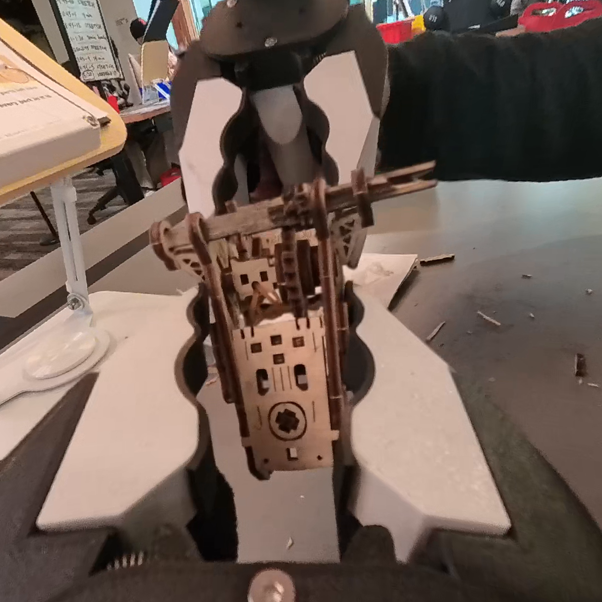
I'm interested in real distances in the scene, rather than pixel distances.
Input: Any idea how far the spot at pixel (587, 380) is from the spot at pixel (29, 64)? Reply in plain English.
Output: The distance separating the spot at pixel (587, 380) and the spot at pixel (29, 64) is roughly 49.5 cm.
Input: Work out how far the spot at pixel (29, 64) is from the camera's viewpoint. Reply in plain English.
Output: The spot at pixel (29, 64) appears at a camera distance of 34.1 cm.
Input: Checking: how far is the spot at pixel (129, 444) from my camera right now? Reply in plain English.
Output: The estimated depth of the spot at pixel (129, 444) from the camera is 7.0 cm.
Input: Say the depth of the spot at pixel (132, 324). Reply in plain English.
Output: The spot at pixel (132, 324) is at a depth of 37.2 cm.
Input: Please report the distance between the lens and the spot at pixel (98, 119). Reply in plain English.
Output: Relative to the camera, the spot at pixel (98, 119) sits at a depth of 33.5 cm.
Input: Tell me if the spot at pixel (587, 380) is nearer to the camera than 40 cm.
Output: Yep
